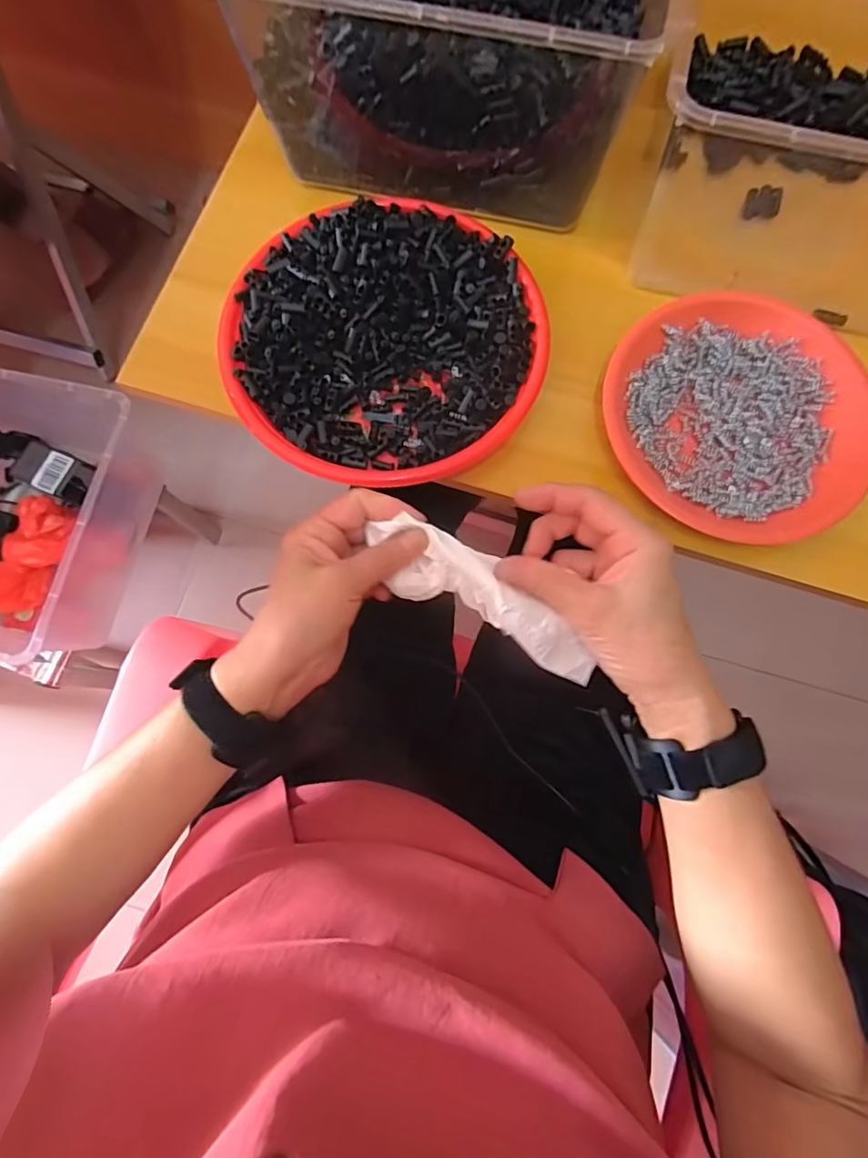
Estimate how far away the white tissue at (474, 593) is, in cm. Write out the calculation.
Endpoints: (364, 535), (585, 646)
True size ≈ 14.3 cm
Size in pixels = √((585 − 364)² + (646 − 535)²) = 247 px
Focal length ≈ 540 px
Depth = focal length × true size / size in pixels = 540 × 14.3 / 247 = 31.3 cm
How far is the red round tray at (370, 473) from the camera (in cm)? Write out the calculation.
Endpoints: (217, 343), (551, 343)
True size ≈ 25.1 cm
Size in pixels = 551 − 217 = 334 px
Depth = focal length × true size / size in pixels = 540 × 25.1 / 334 = 40.6 cm
